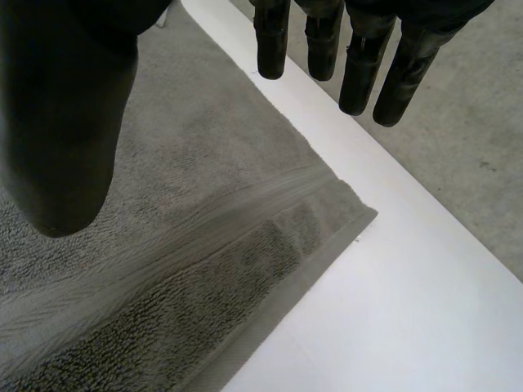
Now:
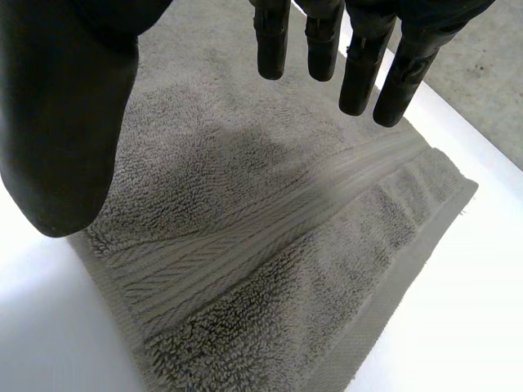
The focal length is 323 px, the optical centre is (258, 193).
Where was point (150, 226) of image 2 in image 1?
[21, 275]
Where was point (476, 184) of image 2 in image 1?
[376, 212]
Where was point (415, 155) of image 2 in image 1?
[318, 188]
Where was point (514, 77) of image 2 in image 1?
[419, 113]
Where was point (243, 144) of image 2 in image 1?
[136, 190]
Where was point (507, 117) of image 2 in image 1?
[417, 147]
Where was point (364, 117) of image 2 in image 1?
[272, 154]
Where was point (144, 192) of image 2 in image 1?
[20, 243]
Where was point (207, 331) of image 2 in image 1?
[61, 371]
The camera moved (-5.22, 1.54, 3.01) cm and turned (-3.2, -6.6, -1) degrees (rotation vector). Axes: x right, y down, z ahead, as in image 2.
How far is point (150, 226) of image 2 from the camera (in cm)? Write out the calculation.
Same point in image 1: (21, 275)
Lens distortion: small
Without the rotation = (21, 275) rotated by (3.2, 6.6, 1) degrees = (75, 247)
Parallax in x = 75 - 150 = -75 px
Pixels from centre = 75 - 258 = -183 px
Depth = (focal length * move right - pixels from centre * move ahead) / parallax = (323 * (-5.22) - (-183) * 3.01) / (-75) = (-1686.06 - (-550.83)) / (-75) = -1135.23 / (-75) = 15.1 cm
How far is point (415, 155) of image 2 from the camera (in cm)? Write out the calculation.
Same point in image 1: (318, 188)
Lens distortion: small
Without the rotation = (318, 188) rotated by (3.2, 6.6, 1) degrees = (358, 171)
Parallax in x = 358 - 415 = -57 px
Pixels from centre = 358 - 258 = 100 px
Depth = (focal length * move right - pixels from centre * move ahead) / parallax = (323 * (-5.22) - 100 * 3.01) / (-57) = (-1686.06 - 301) / (-57) = -1987.06 / (-57) = 34.9 cm
